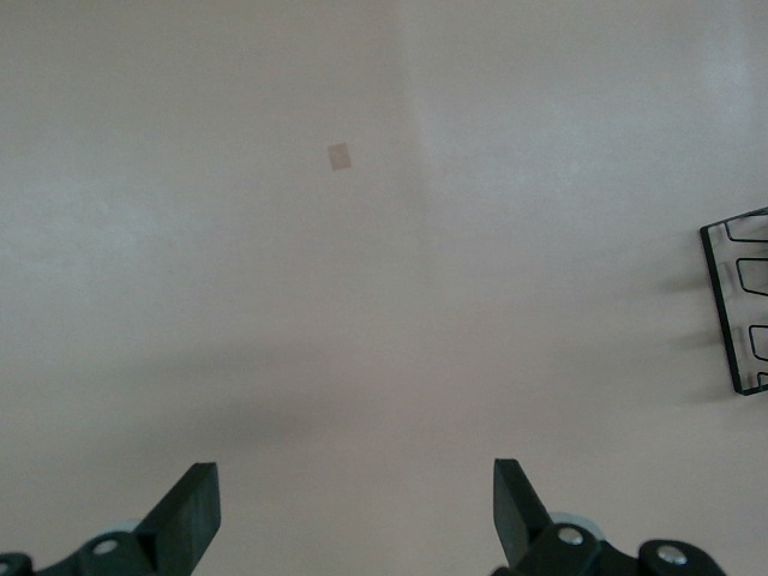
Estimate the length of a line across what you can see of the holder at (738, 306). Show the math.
Physical size ≈ 22.0 cm
Edge pixels: (733, 217), (733, 388)
Apparent size = 388 - 217 = 171 px
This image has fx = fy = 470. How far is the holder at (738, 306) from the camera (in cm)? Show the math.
Distance = focal length * physical size / apparent size = 470 * 22.0 / 171 = 60.5 cm
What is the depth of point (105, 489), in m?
0.60
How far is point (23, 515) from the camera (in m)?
0.60
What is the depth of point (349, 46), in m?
0.55
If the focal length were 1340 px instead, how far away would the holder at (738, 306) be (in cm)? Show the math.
Distance = focal length * physical size / apparent size = 1340 * 22.0 / 171 = 172.4 cm
